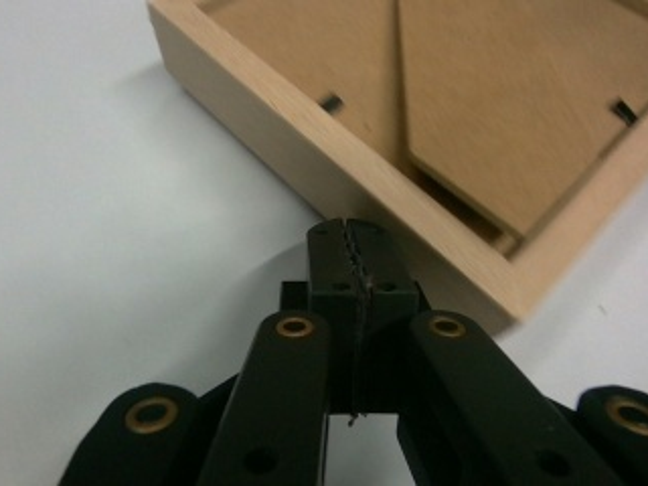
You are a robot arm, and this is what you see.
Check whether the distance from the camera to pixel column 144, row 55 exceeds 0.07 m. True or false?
True.
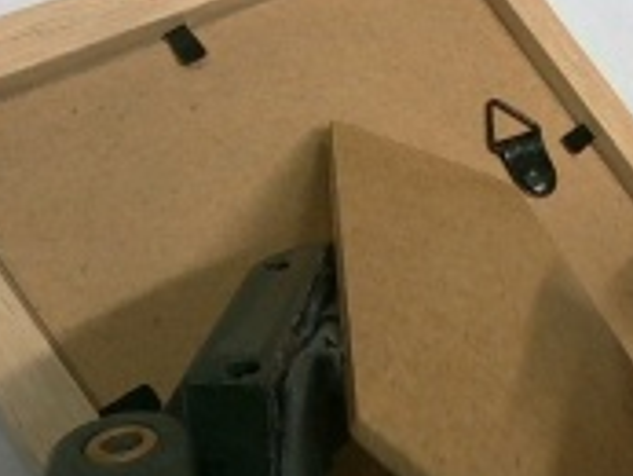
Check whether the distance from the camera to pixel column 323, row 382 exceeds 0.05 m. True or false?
True.
